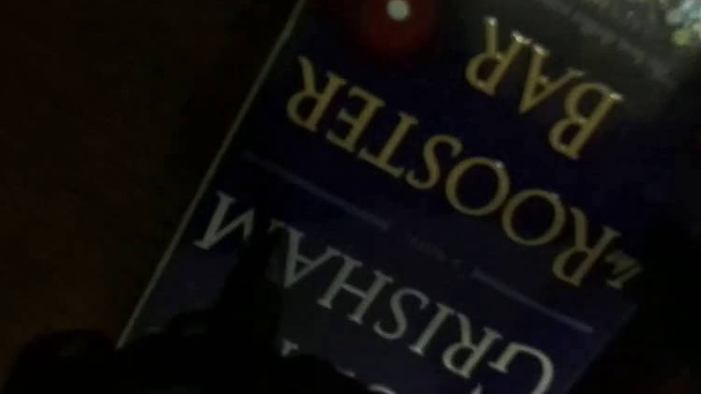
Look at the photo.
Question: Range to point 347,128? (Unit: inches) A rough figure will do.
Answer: Around 6 inches.

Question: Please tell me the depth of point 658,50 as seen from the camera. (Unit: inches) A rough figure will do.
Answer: Roughly 6 inches.

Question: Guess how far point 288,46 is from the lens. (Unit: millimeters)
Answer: Approximately 140 millimeters.

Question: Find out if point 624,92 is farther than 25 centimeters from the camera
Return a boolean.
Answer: false

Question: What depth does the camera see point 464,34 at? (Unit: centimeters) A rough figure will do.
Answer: 14 centimeters.

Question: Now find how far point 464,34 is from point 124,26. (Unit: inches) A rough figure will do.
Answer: Somewhere around 3 inches.

